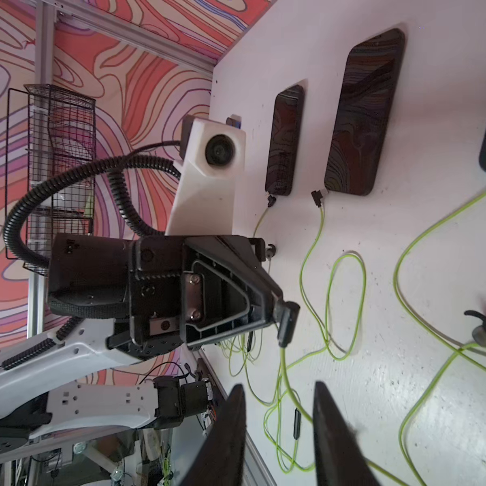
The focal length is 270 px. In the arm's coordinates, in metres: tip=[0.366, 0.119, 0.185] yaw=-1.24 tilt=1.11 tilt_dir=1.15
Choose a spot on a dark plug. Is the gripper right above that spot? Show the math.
Dark plug: at (287, 321)
Where the gripper would land: (282, 398)
Offset right in the image: about -0.019 m
Offset up in the image: about 0.022 m
Image right, in the arm's axes = (cos(yaw), sin(yaw)) = (cos(-1.24), sin(-1.24)) = (0.325, -0.946)
Image up, in the arm's axes = (-sin(yaw), cos(yaw)) = (0.946, 0.325)
Move = offset right * image right + offset up * image up = -0.019 * (0.325, -0.946) + 0.022 * (0.946, 0.325) = (0.015, 0.025) m
Goal = tip + move = (0.366, 0.119) + (0.015, 0.025) = (0.381, 0.144) m
Distance to move = sqrt(0.015^2 + 0.025^2) = 0.029 m
Lined up (within 0.02 m)? 0.029 >= 0.02, so no
